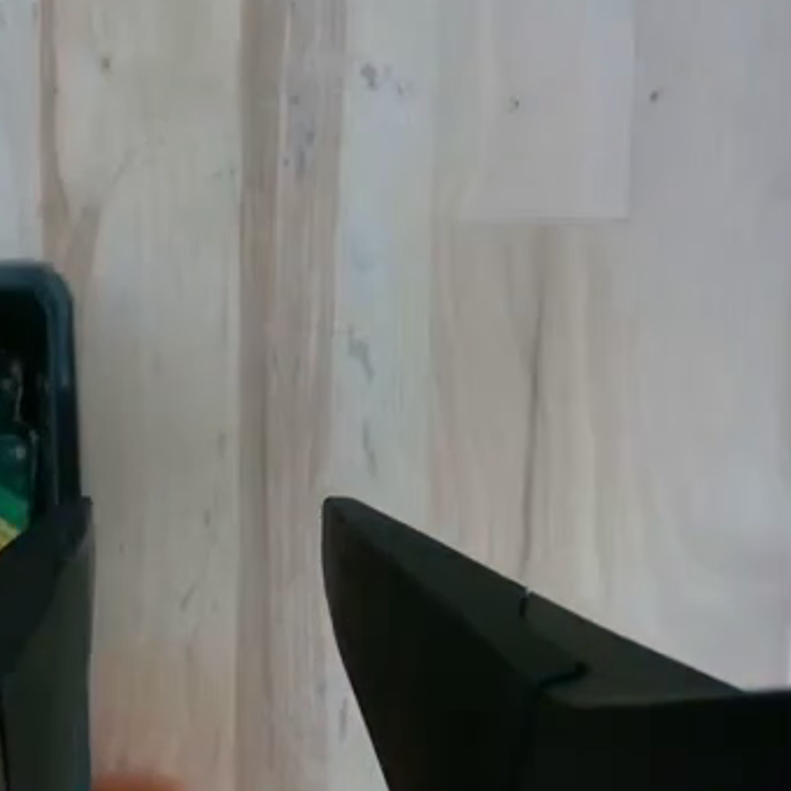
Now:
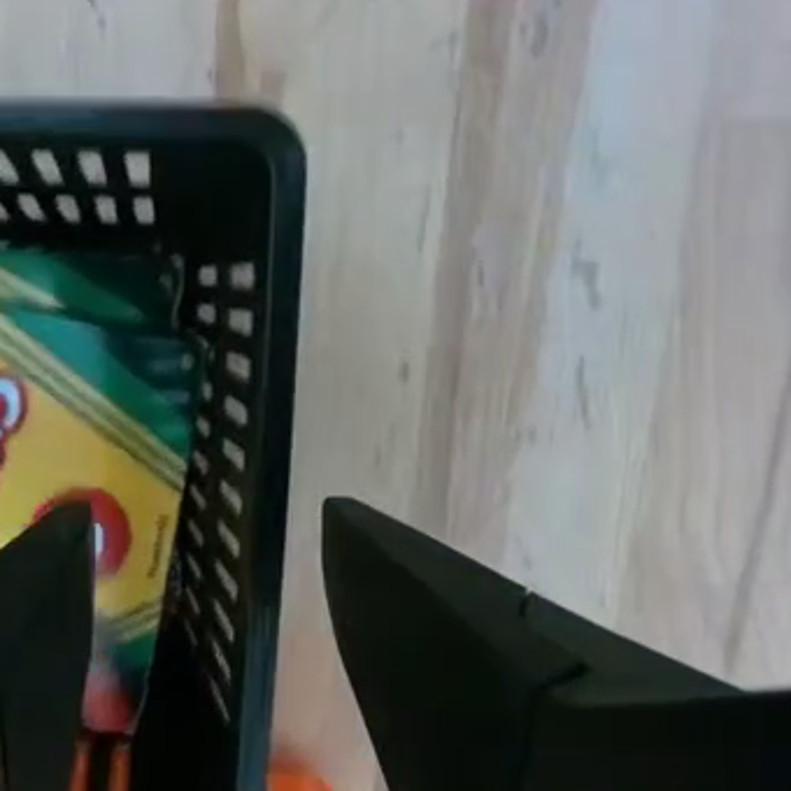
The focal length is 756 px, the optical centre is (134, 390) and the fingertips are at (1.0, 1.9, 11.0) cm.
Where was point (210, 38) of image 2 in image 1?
[36, 181]
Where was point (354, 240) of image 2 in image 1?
[169, 337]
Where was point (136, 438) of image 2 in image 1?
out of view
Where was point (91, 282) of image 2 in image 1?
out of view
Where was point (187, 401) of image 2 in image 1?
[22, 484]
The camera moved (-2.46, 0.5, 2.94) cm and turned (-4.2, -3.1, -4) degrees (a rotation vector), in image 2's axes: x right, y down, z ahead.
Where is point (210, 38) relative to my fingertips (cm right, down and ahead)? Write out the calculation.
Same point in image 1: (36, 181)
Lens distortion: small
With the camera's turn undone = (36, 181) rotated by (4.2, 3.1, 4) degrees = (93, 116)
Parallax in x = 93 - 210 = -117 px
Pixels from centre = 93 - 134 = -41 px
Depth = (focal length × move right - pixels from centre × move ahead) / parallax = (756 × (-2.46) - (-41) × 2.94) / (-117) = (-1859.76 - (-120.54)) / (-117) = -1739.22 / (-117) = 14.9 cm
Right of the camera = (x - centre x) × depth / focal length = (210 - 134) × 14.9 / 756 = 1.5 cm
Down from the camera = (y - centre y) × depth / focal length = (38 - 390) × 14.9 / 756 = -6.9 cm
Offset = (right, down, depth) - fingertips = (1.5, -6.9, 14.9) - (1.0, 1.9, 11.0) = (0.5, -8.8, 3.9) cm
Would the fingertips close on that exact spot? no
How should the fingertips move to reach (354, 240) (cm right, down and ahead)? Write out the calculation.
Same point in image 1: (169, 337)
Lens distortion: small
With the camera's turn undone = (169, 337) rotated by (4.2, 3.1, 4) degrees = (216, 285)
Parallax in x = 216 - 354 = -138 px
Pixels from centre = 216 - 134 = 82 px
Depth = (focal length × move right - pixels from centre × move ahead) / parallax = (756 × (-2.46) - 82 × 2.94) / (-138) = (-1859.76 - 241.08) / (-138) = -2100.84 / (-138) = 15.2 cm
Right of the camera = (x - centre x) × depth / focal length = (354 - 134) × 15.2 / 756 = 4.4 cm
Down from the camera = (y - centre y) × depth / focal length = (240 - 390) × 15.2 / 756 = -3.0 cm
Offset = (right, down, depth) - fingertips = (4.4, -3.0, 15.2) - (1.0, 1.9, 11.0) = (3.4, -4.9, 4.2) cm
Would the fingertips close on that exact spot? no
